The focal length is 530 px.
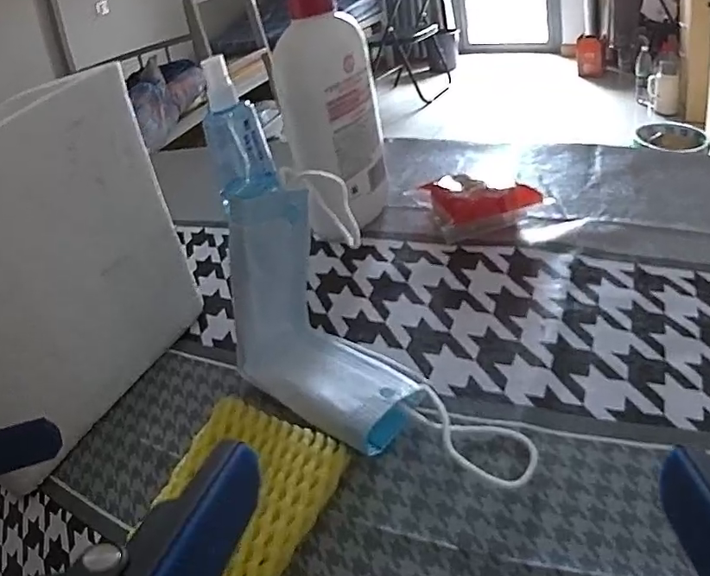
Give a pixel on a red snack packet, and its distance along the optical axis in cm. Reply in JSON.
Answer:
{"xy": [480, 204], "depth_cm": 30.8}

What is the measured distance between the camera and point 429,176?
1.335 ft

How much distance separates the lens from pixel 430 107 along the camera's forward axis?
2775 mm

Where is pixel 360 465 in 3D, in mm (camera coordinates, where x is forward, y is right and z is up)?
(212, 1, -73)

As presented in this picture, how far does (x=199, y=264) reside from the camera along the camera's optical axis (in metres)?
0.378

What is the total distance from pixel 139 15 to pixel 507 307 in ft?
10.614

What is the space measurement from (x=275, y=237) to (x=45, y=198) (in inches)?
4.63

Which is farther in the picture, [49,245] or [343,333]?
[343,333]

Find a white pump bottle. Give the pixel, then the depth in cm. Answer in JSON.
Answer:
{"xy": [329, 100], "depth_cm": 30.4}

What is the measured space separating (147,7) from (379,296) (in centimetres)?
323.7

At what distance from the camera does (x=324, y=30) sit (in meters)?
0.288

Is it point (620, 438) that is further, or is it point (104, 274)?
point (104, 274)

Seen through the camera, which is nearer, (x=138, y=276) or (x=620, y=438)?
(x=620, y=438)

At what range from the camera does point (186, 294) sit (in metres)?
0.308

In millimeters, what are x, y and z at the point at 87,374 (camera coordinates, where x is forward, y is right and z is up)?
(257, -146, -44)

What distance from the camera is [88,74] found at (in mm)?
223

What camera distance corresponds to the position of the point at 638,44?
8.180 feet

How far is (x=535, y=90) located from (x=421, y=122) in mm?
755

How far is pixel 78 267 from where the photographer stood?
243mm

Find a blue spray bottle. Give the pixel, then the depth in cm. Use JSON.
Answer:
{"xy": [234, 135], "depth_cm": 39.0}
